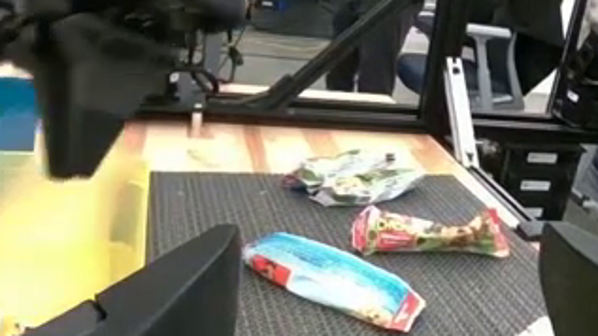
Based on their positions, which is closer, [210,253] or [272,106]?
[210,253]

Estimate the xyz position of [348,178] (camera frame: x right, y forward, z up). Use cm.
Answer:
(4.9, 59.4, -1.0)

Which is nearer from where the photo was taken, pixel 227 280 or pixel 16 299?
pixel 227 280

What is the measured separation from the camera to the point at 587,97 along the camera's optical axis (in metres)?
0.84

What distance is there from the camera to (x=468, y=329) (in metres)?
0.42

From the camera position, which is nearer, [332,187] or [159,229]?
[159,229]

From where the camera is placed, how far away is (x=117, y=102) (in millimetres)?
313

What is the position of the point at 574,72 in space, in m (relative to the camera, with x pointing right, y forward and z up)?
(0.397, 0.849, 0.137)

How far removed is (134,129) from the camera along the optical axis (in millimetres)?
704

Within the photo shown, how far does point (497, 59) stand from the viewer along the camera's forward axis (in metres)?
2.51

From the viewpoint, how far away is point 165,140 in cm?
68.4

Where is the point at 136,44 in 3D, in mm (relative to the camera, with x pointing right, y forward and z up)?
(-80, 307, 61)

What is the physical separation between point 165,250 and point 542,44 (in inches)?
94.76

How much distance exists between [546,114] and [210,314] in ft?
2.93

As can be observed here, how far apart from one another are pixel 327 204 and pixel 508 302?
19.2cm

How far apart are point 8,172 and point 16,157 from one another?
0.01 metres

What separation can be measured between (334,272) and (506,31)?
7.419ft

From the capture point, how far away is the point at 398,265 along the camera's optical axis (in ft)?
1.60

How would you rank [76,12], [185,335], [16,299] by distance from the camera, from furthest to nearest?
1. [16,299]
2. [76,12]
3. [185,335]

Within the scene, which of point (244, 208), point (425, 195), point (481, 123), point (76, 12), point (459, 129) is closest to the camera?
point (76, 12)

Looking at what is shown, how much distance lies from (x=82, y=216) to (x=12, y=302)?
9.1cm

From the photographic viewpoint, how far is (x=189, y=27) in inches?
11.78

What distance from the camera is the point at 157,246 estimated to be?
0.48 metres
